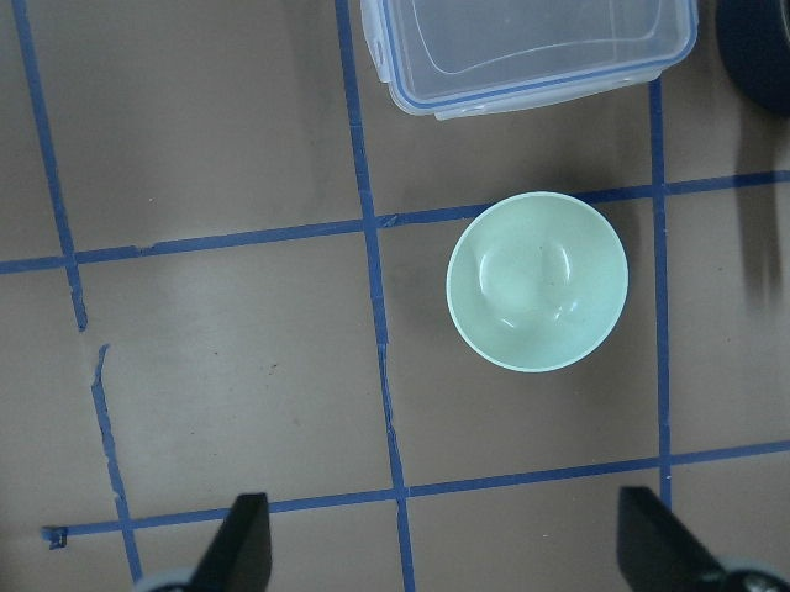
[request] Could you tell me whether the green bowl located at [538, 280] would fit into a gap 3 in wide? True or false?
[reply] false
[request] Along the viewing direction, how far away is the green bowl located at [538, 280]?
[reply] 47.7 cm
